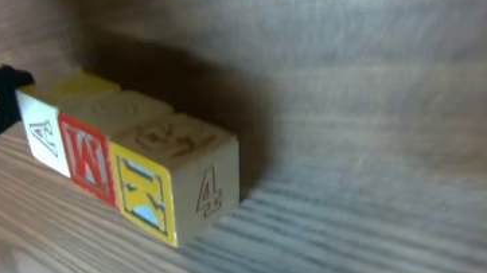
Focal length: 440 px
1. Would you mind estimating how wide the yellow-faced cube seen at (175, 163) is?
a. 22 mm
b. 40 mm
b. 40 mm
